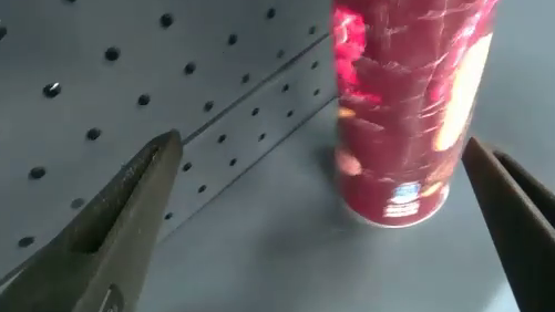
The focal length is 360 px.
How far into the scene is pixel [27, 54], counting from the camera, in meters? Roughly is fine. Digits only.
0.12
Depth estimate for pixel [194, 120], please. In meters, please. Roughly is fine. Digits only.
0.18
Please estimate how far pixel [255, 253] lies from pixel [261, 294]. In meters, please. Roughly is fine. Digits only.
0.02
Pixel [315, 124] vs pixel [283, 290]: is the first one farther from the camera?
yep
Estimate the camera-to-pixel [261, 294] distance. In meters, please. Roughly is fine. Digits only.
0.20
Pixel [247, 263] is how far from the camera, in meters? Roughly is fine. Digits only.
0.21
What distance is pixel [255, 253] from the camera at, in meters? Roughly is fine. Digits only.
0.21
